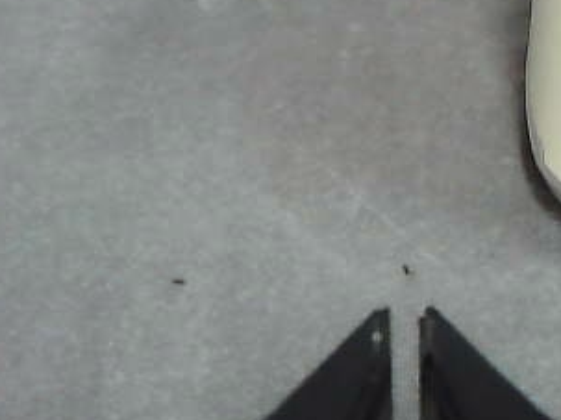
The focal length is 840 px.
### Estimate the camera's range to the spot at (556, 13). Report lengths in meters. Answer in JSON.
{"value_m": 0.232}

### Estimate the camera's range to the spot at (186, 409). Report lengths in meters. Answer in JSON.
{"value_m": 0.241}

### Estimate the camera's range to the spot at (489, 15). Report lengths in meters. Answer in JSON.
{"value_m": 0.377}

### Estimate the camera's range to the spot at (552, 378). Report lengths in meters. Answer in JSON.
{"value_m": 0.229}

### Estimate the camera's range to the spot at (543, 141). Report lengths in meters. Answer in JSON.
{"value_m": 0.263}

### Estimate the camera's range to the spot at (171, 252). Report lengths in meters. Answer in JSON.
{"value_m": 0.289}

